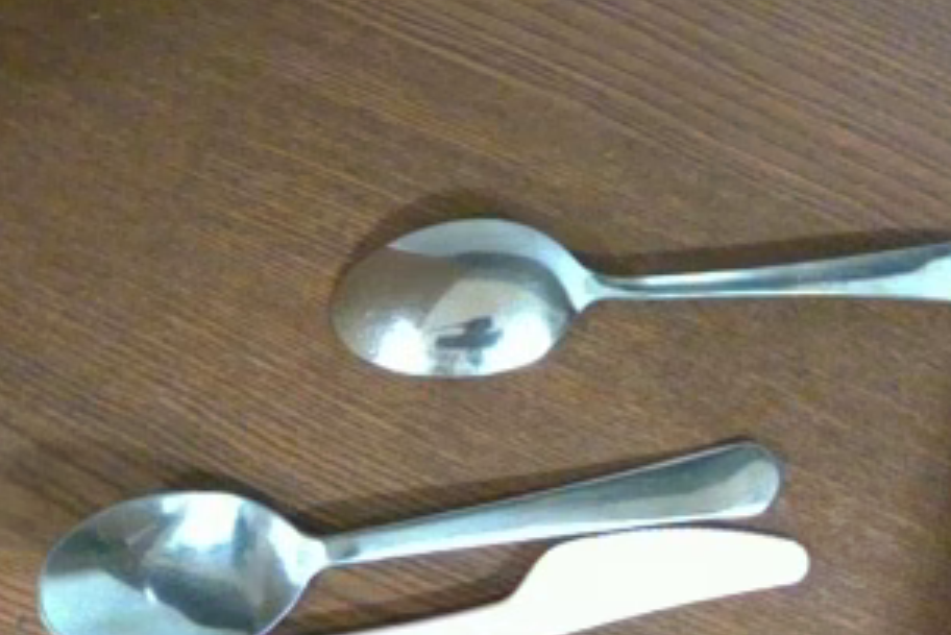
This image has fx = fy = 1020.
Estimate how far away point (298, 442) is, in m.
0.267
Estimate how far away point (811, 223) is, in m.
0.288
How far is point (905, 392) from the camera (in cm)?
28.4
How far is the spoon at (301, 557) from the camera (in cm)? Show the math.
Physical size ≈ 19.2 cm
Endpoints: (42, 601), (780, 478)
Size in pixels = √((780 − 42)² + (601 − 478)²) = 748 px
Depth = focal length × physical size / size in pixels = 1020 × 19.2 / 748 = 26.2 cm
